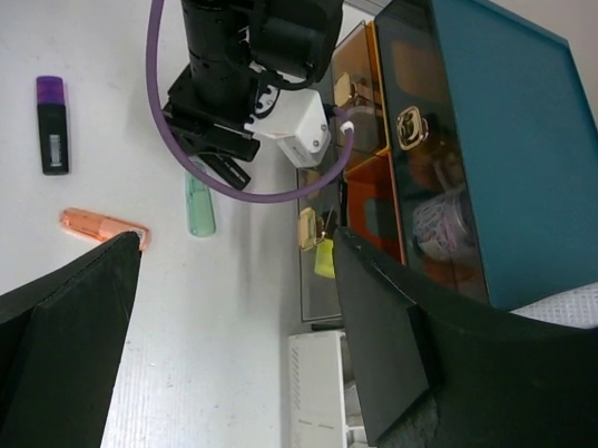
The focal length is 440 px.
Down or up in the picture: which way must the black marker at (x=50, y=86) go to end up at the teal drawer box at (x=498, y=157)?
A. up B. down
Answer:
B.
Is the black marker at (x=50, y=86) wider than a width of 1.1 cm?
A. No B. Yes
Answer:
B.
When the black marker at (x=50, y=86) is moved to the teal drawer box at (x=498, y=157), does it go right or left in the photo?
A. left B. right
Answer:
B.
